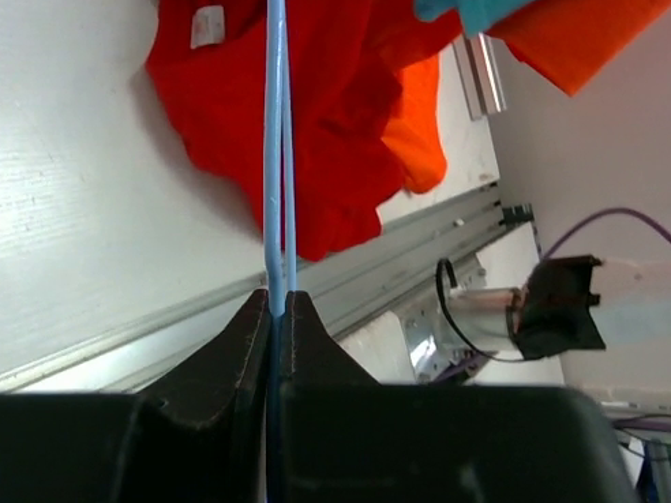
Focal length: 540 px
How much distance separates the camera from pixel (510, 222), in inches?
32.6 inches
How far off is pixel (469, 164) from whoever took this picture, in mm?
723 millimetres
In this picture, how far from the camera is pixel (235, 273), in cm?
39.1 centimetres
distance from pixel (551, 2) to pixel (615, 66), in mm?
371 millimetres
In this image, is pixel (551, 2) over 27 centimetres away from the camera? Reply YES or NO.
YES
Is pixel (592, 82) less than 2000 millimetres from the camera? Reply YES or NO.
YES
